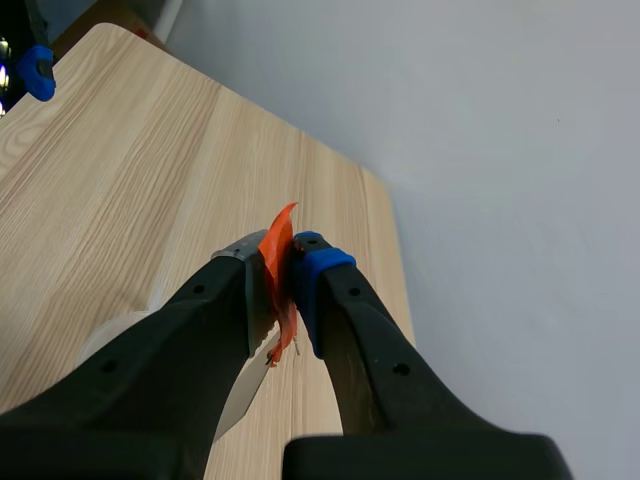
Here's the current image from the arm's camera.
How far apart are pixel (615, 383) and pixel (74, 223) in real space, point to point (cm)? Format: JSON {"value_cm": 97.4}
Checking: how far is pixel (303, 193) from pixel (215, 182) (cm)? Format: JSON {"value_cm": 16.1}
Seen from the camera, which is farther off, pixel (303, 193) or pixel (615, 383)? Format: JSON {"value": "pixel (615, 383)"}
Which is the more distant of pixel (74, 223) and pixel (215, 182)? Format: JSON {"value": "pixel (215, 182)"}
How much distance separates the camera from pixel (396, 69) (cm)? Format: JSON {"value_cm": 74.8}
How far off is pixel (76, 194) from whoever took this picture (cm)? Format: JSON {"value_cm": 41.8}
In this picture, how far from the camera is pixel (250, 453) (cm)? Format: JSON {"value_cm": 37.5}
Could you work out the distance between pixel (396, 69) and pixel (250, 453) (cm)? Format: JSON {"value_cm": 68.2}
